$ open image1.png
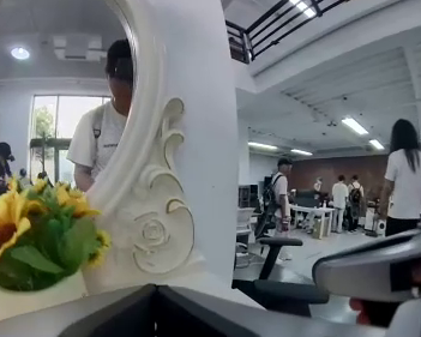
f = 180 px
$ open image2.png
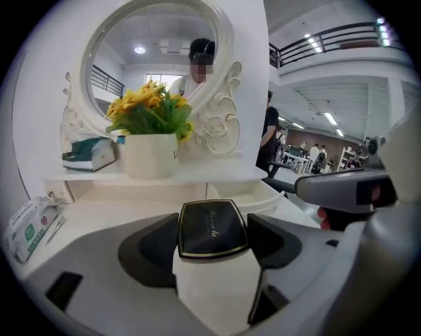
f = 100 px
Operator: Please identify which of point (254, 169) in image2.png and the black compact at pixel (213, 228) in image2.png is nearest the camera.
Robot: Looks like the black compact at pixel (213, 228) in image2.png.
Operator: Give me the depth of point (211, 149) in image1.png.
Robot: It's 41 cm away.
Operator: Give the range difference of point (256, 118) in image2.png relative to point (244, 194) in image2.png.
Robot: Point (256, 118) in image2.png is farther by 9 cm.
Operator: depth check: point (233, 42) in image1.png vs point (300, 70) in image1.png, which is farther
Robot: Point (233, 42) in image1.png is the more distant one.
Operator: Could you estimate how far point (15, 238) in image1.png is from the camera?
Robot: Its depth is about 7 cm.
